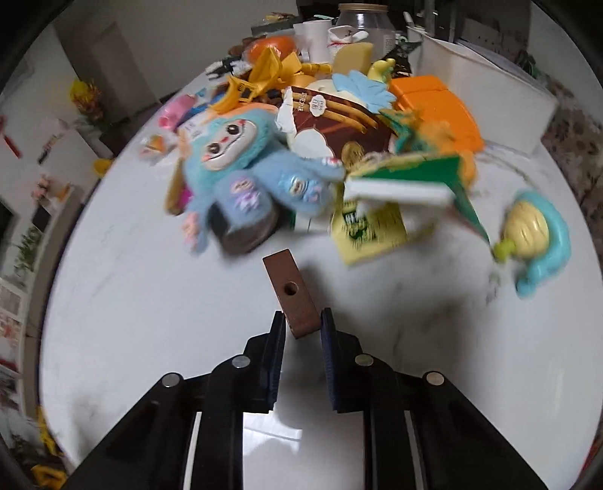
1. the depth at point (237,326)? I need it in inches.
5.7 in
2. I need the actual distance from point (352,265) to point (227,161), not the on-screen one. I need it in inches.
4.0 in
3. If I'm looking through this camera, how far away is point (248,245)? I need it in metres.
0.162 m
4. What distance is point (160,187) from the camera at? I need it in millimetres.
230 mm
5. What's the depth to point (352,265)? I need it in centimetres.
15.2 cm
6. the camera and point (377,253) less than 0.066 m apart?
no
